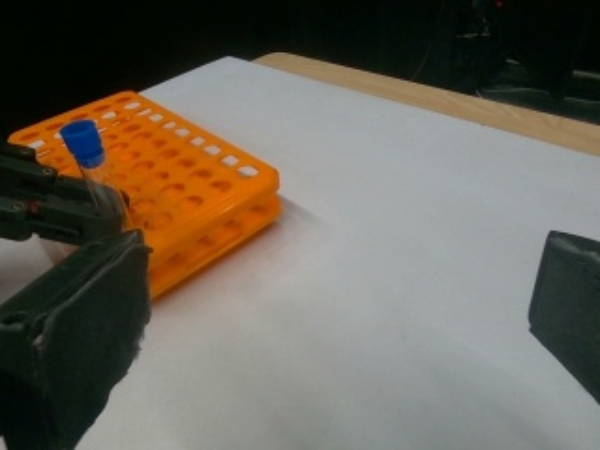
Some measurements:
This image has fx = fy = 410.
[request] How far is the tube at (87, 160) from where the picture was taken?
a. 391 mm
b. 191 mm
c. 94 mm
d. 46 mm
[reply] b.
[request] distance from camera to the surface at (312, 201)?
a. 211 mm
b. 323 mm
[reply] b.
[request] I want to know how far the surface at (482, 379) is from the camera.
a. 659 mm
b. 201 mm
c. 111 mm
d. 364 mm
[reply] b.
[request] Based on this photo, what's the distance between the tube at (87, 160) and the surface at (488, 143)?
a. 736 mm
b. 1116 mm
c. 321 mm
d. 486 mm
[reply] c.
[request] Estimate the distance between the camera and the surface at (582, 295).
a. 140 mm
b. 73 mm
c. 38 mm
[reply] b.
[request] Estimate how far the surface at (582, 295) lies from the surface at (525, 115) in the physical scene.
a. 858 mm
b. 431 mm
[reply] b.
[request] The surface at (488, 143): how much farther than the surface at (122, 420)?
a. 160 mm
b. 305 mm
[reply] a.
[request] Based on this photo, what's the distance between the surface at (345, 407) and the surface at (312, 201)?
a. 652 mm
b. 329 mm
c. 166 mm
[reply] c.
